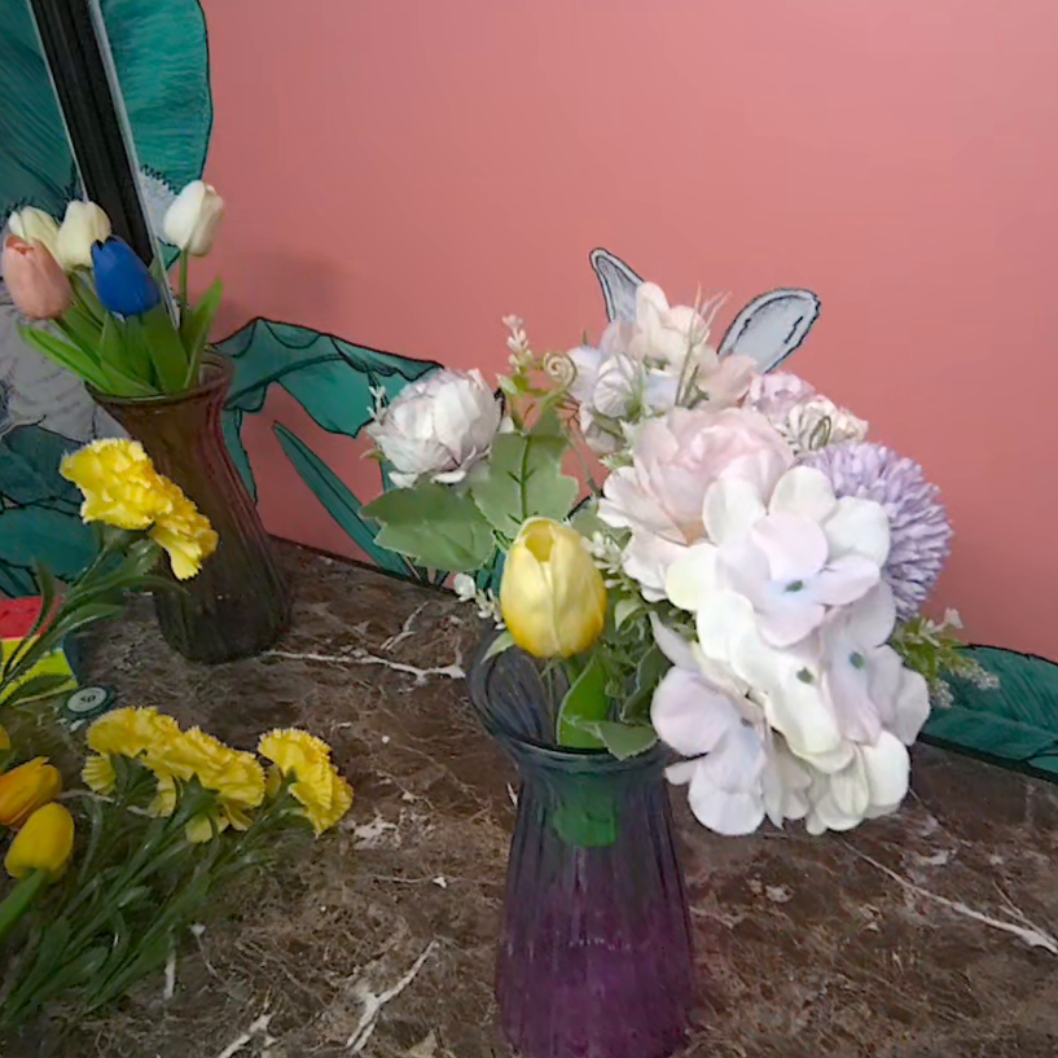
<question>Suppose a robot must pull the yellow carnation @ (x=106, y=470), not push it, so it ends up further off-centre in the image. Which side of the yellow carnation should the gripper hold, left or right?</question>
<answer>Left.</answer>
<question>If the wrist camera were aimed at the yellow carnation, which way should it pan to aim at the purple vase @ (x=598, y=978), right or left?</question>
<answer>Right.</answer>
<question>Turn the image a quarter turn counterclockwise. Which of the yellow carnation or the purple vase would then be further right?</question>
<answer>The purple vase.</answer>
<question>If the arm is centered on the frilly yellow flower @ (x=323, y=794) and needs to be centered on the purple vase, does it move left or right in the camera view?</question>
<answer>Right.</answer>
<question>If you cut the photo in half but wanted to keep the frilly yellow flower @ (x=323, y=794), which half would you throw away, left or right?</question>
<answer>Right.</answer>
